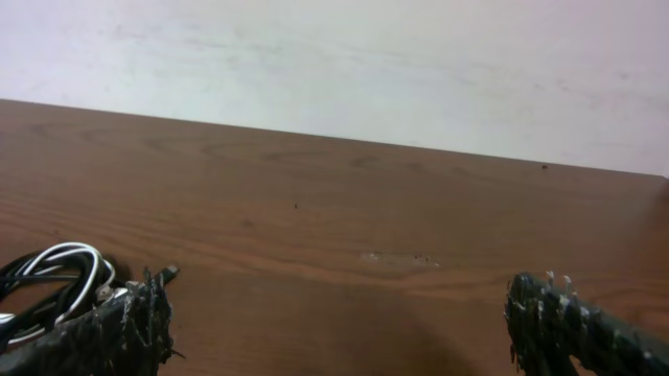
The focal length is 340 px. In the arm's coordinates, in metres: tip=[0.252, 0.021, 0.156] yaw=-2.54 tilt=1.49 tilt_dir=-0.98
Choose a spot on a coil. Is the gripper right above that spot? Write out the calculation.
Coil: at (52, 277)
Where the gripper would land: below the picture
Gap right in the picture ≈ -0.230 m
Gap up in the picture ≈ 0.146 m
Picture right, in the arm's axes = (cos(yaw), sin(yaw)) = (cos(-2.54), sin(-2.54)) = (-0.824, -0.566)
Picture up, in the arm's axes = (-sin(yaw), cos(yaw)) = (0.566, -0.824)
Move = gap right × picture right + gap up × picture up = -0.230 × (-0.824, -0.566) + 0.146 × (0.566, -0.824) = (0.272, 0.010) m
Goal = tip + move = (0.252, 0.021) + (0.272, 0.010) = (0.524, 0.031) m
Distance to move = √(0.272² + 0.010²) = 0.272 m
Lined up (within 0.02 m)? 0.272 ≥ 0.02, so no
